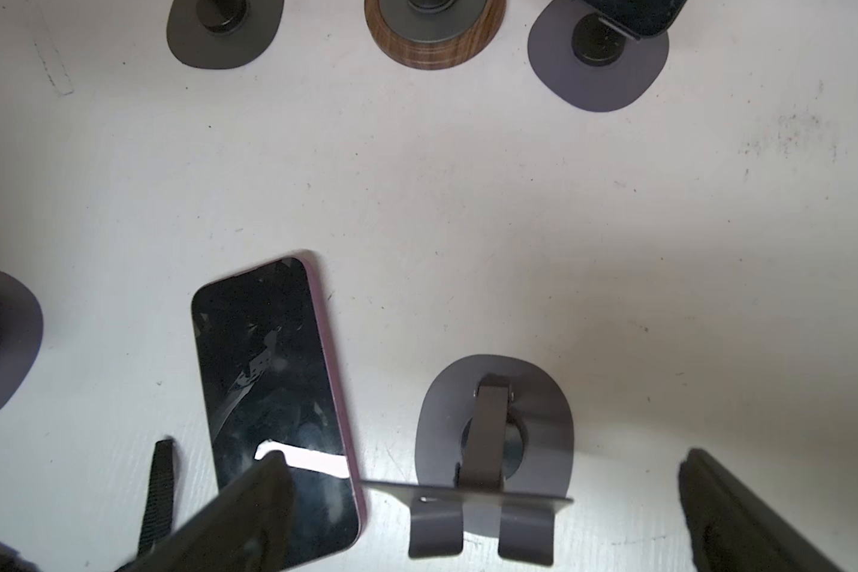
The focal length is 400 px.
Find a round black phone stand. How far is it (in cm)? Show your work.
Location: (599, 68)
Edges: (528, 36), (652, 81)
Span in pixels = sqrt((652 - 528)^2 + (81 - 36)^2) = 132 px
Real span ≈ 8.4 cm
Depth = focal length * real span / span in pixels = 400 * 8.4 / 132 = 25.5 cm
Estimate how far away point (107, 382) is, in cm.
23.9
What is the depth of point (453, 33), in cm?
26.2
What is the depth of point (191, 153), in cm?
26.9
